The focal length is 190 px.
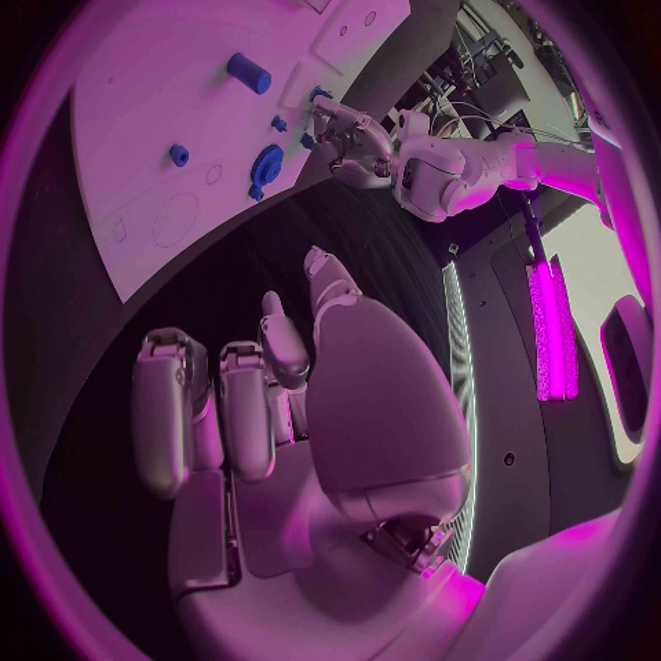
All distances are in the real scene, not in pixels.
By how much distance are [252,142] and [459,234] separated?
3.008 metres

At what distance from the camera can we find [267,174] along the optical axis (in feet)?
0.773

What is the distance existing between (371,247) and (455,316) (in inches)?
51.59

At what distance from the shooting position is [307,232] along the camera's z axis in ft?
2.506

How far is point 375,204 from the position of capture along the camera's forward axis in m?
1.517

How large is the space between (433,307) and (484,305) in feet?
2.016

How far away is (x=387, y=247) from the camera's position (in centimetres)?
131.5

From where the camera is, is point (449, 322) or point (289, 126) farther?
point (449, 322)

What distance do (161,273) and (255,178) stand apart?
0.573ft

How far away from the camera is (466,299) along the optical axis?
5.694ft

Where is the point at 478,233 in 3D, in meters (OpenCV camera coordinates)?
(2.252, -1.134, 2.042)

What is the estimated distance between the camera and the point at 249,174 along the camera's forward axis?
227 millimetres

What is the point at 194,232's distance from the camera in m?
0.206

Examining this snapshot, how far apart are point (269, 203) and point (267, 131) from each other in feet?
0.585

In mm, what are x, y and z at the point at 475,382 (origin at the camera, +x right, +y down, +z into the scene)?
(1189, 335, 1163)

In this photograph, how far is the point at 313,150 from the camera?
33.6 cm

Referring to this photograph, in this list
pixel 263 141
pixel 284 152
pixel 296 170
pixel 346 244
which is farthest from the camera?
pixel 346 244

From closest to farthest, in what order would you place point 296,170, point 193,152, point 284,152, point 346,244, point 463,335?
point 193,152 < point 284,152 < point 296,170 < point 346,244 < point 463,335

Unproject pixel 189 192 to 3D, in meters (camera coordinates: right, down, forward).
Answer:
(-0.152, -0.123, 0.152)

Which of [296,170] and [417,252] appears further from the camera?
[417,252]

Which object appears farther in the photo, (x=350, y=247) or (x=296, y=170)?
(x=350, y=247)

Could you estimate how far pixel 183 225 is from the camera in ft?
0.581

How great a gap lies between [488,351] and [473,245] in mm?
1713
